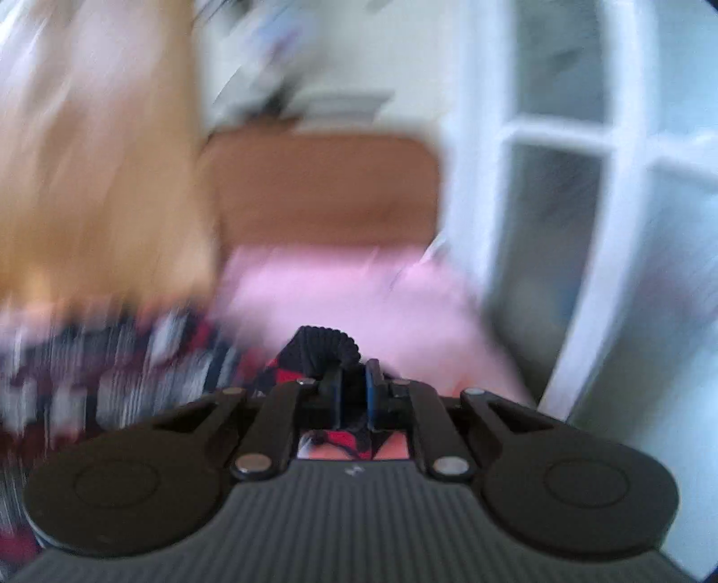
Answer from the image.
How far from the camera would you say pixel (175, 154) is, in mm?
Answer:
377 millimetres
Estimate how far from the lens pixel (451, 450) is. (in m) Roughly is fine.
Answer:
0.06 metres
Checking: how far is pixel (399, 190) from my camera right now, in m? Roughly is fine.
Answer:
0.46 metres
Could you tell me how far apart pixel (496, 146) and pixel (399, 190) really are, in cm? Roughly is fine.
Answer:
17 centimetres
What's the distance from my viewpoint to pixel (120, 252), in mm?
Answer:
413 millimetres
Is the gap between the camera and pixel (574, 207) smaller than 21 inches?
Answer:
yes
